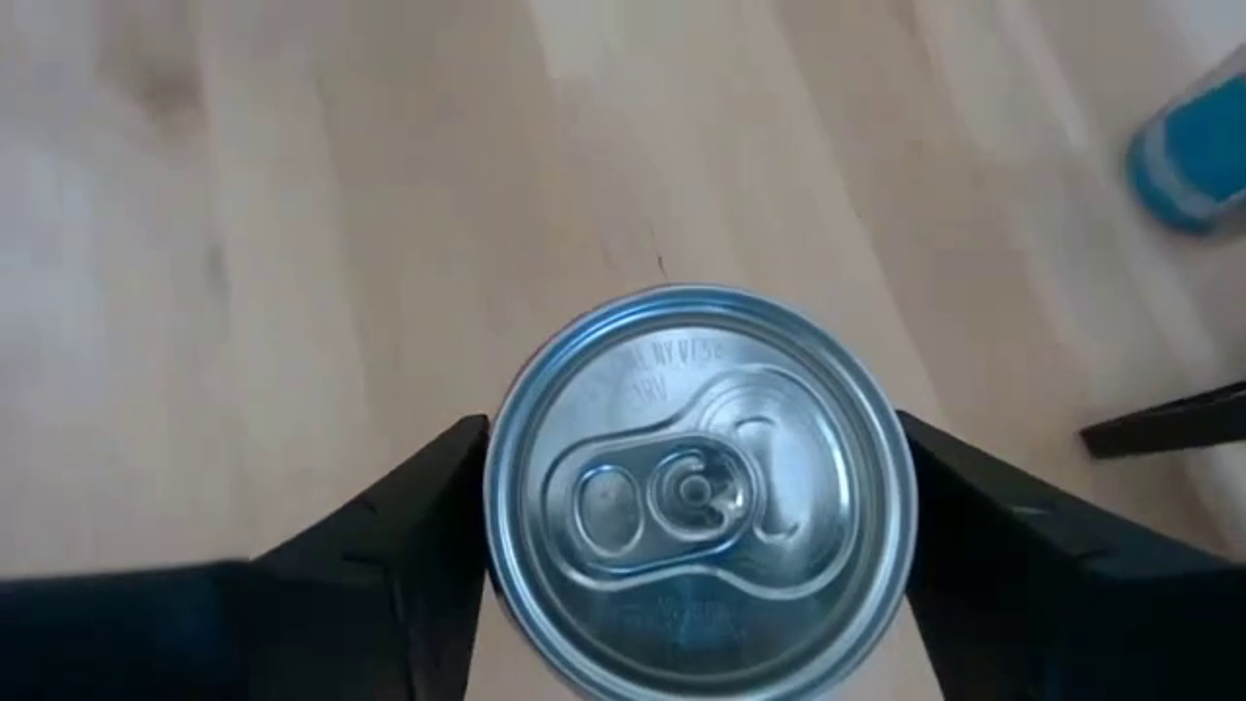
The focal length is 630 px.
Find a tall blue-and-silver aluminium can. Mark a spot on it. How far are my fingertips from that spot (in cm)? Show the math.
Where the fingertips would meet: pixel (682, 460), depth ≈ 10.9 cm
Tall blue-and-silver aluminium can: pixel (703, 489), depth ≈ 7.7 cm
Ahead = object depth - fingertip depth = 7.7 - 10.9 = -3.2 cm
Right of the fingertips ≈ 0.0 cm
Down from the fingertips ≈ -0.2 cm
Total distance = √(ahead² + right² + down²) = √((-3.2)² + 0.0² + (-0.2)²) = 3.2 cm
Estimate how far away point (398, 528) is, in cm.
7.1
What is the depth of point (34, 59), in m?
0.289
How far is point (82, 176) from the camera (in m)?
0.270
